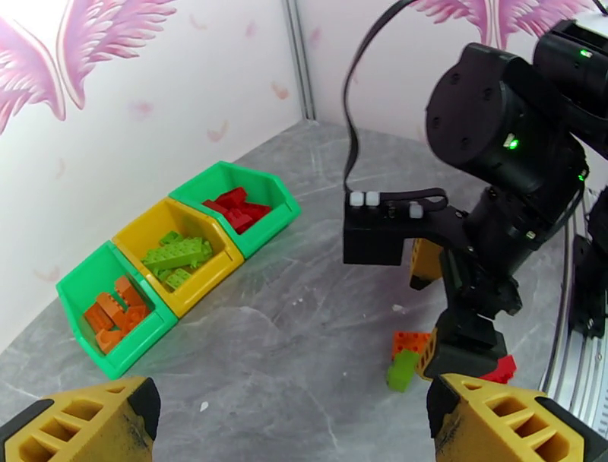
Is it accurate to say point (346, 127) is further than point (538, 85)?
Yes

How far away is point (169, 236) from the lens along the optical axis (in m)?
0.50

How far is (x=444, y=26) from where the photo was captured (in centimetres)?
49.7

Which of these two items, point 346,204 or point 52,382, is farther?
point 52,382

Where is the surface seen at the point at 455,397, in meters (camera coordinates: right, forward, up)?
(0.045, 0.072, -0.044)

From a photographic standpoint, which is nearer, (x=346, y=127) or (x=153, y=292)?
(x=153, y=292)

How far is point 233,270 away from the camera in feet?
1.49

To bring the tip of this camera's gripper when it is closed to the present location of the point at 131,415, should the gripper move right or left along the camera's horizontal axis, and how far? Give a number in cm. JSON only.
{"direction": "left", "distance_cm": 4.9}

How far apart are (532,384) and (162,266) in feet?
1.69

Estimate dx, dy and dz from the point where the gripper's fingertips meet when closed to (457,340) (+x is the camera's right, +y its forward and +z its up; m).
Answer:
(0.099, 0.081, -0.014)

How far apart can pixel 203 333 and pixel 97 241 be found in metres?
0.34

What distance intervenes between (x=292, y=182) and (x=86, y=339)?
1.481ft

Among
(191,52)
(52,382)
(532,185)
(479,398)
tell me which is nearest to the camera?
(479,398)

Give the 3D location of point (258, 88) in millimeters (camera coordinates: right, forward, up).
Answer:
(-92, 730, 383)

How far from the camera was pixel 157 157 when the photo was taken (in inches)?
23.45

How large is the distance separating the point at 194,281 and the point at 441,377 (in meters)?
0.35

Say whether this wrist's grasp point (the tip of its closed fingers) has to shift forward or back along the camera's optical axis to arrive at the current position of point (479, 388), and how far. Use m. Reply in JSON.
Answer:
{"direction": "back", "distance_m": 0.019}

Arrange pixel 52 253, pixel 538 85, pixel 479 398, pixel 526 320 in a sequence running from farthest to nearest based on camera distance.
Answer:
1. pixel 52 253
2. pixel 526 320
3. pixel 538 85
4. pixel 479 398

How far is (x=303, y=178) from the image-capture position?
0.61 metres

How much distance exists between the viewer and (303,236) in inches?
19.06

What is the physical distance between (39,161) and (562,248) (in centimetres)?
89.2

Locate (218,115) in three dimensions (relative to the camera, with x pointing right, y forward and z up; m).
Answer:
(-0.175, 0.674, 0.289)

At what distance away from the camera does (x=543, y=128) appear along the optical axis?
0.11m

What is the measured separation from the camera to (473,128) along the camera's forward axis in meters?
0.12

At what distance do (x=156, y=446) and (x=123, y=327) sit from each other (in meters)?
0.17

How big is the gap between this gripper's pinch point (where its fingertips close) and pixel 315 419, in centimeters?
22.9

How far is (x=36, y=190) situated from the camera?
41.3cm
